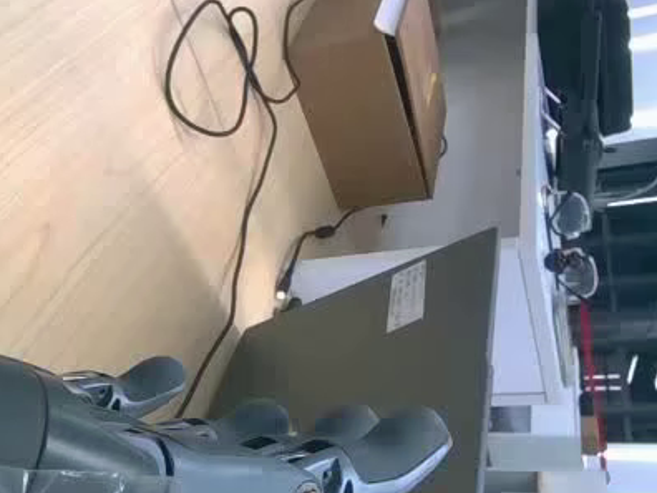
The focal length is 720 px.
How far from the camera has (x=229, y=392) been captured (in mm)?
576

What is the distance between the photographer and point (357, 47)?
0.81 m

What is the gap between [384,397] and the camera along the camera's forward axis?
1.468ft

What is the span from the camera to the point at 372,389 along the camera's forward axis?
0.46 m
